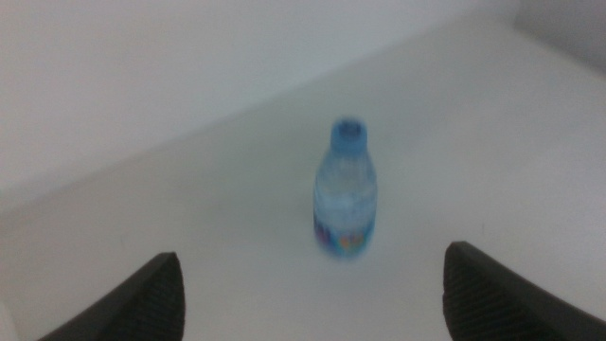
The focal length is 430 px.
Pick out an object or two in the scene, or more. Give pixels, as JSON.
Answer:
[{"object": "water bottle", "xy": [346, 189]}]

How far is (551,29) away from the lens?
867 millimetres

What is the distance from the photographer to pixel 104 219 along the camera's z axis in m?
0.53

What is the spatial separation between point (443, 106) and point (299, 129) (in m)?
0.22

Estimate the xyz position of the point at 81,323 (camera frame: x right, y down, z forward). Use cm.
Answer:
(-4.2, 2.9, 8.2)

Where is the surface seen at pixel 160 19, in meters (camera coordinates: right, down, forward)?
(-0.161, -0.172, 0.493)

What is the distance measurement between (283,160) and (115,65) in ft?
0.77

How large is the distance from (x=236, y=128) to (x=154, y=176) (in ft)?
0.45

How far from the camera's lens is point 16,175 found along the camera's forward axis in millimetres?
517

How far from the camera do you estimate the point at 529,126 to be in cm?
59.7

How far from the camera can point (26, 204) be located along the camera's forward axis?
0.55 metres

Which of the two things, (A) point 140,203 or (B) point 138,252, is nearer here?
(B) point 138,252

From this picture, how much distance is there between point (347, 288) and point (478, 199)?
7.77 inches

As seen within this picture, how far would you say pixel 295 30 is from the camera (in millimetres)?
604

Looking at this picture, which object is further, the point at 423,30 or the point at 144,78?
the point at 423,30

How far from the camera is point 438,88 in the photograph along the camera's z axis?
0.67 meters

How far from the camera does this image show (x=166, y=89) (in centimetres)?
55.2
